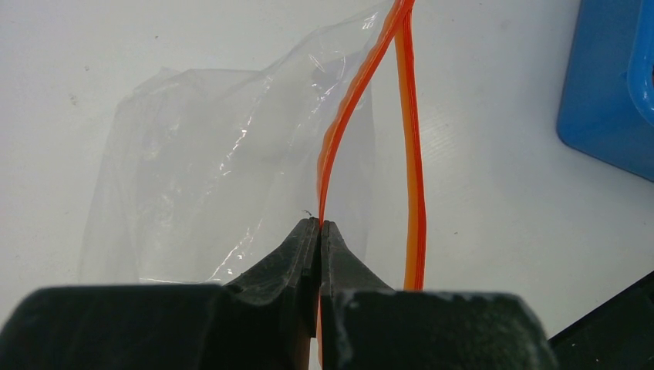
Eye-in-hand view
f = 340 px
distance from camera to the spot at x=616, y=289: 0.383 m
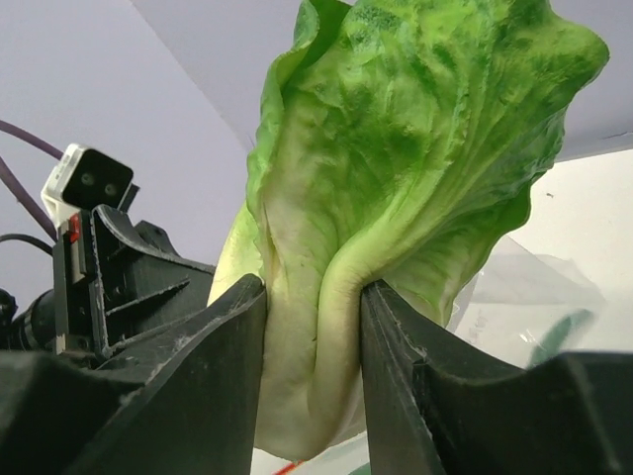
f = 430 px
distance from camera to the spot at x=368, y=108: 0.112 m
